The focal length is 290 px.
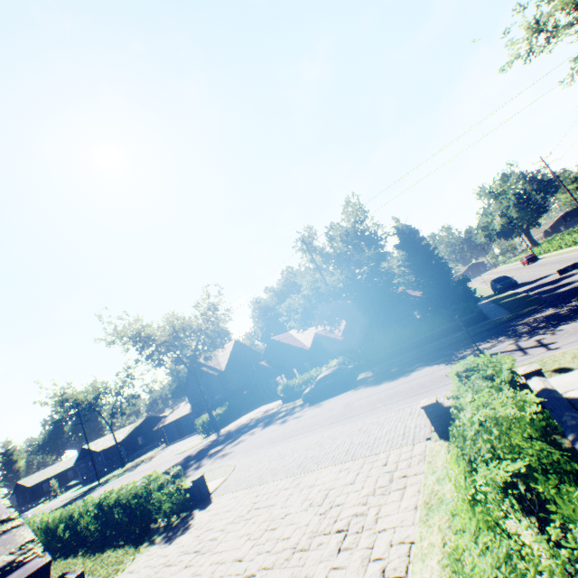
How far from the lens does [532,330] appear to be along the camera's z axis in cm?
1332

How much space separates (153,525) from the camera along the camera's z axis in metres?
12.5

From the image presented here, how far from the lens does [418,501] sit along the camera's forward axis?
19.3 ft

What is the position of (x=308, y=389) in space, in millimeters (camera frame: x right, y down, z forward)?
(1523, 7900, 22672)

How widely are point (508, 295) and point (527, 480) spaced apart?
95.6ft

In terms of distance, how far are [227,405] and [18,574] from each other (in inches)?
1615

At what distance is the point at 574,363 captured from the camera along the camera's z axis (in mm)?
8102

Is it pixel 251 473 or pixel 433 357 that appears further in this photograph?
pixel 433 357

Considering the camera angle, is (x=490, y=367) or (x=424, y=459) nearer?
(x=490, y=367)

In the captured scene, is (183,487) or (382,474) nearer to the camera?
(382,474)

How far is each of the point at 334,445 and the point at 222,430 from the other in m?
26.5

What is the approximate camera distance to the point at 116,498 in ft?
44.0

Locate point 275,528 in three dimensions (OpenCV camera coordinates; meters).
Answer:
(-0.34, 6.22, 7.50)

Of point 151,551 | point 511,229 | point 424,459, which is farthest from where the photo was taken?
point 511,229

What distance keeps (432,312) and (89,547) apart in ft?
84.3

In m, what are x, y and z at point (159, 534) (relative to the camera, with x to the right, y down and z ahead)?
(-5.00, 9.46, 11.15)

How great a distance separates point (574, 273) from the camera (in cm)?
2212

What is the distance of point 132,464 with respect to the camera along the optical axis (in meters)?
47.9

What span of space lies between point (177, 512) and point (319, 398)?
43.9 feet

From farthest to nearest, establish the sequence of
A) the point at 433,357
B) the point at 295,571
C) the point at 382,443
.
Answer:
the point at 433,357
the point at 382,443
the point at 295,571

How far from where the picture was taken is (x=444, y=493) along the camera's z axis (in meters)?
5.75

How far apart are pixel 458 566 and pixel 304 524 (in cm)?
622

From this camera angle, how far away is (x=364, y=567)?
16.2 feet
